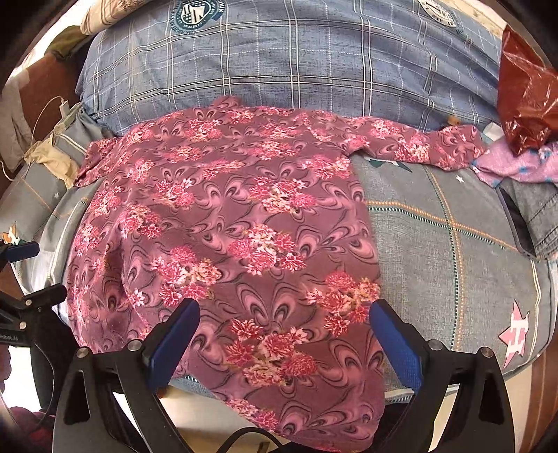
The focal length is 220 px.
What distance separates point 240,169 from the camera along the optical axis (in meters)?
0.282

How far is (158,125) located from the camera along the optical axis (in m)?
0.337

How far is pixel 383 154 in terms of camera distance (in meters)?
0.291

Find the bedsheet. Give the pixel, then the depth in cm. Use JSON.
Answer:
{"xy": [453, 244], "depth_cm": 20.5}

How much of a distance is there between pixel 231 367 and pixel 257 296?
66 millimetres

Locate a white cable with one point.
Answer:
[65, 107]

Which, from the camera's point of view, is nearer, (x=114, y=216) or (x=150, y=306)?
(x=150, y=306)

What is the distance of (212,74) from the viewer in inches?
14.42

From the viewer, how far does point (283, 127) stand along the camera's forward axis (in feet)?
1.181

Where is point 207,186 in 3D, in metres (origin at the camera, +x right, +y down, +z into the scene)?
(-0.097, -0.067, 0.262)

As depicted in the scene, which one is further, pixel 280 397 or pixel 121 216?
pixel 121 216

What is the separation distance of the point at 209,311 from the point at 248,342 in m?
0.041

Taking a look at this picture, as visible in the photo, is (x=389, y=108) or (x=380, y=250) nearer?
(x=380, y=250)

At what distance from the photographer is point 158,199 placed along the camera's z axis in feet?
0.797

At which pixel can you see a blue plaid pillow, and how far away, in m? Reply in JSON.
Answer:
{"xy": [296, 59], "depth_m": 0.335}

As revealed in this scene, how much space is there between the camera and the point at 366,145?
29.5 centimetres

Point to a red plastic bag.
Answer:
(526, 91)

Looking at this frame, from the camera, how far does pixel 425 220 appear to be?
22.5cm

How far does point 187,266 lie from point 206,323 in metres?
0.053

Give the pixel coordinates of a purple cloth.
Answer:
(513, 163)

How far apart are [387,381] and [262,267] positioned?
16.2 cm

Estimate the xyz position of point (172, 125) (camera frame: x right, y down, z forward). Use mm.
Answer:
(-218, -223, 343)
